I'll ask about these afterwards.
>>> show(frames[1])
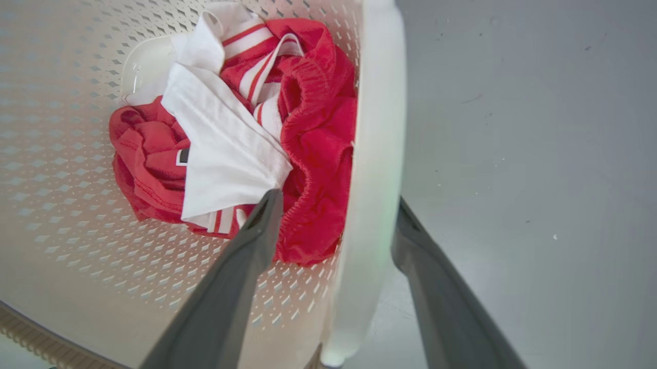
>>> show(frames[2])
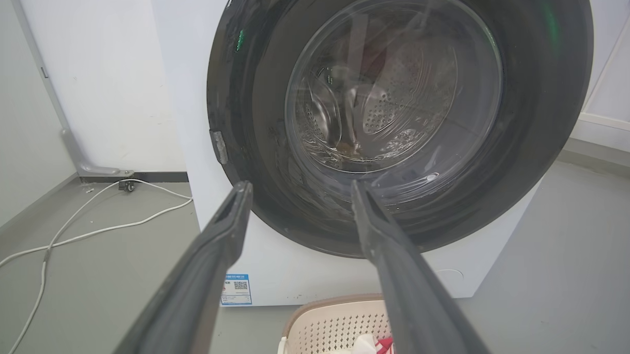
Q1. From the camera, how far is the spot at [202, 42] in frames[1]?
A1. Approximately 20.2 centimetres.

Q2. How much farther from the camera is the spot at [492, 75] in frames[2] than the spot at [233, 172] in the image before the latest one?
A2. 15.2 centimetres.

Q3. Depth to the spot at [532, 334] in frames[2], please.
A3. Approximately 58.9 centimetres.

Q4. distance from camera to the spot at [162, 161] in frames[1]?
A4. Approximately 22.2 centimetres.

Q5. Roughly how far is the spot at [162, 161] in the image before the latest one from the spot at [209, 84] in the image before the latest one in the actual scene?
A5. Approximately 8.3 centimetres.

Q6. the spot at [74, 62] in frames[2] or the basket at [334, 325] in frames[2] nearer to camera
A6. The basket at [334, 325] in frames[2].

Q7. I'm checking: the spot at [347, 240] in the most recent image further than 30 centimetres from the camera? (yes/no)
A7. Yes.

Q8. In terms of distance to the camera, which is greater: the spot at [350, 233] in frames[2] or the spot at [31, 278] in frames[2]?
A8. The spot at [31, 278] in frames[2].

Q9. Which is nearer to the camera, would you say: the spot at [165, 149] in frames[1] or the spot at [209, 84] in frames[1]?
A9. The spot at [209, 84] in frames[1].

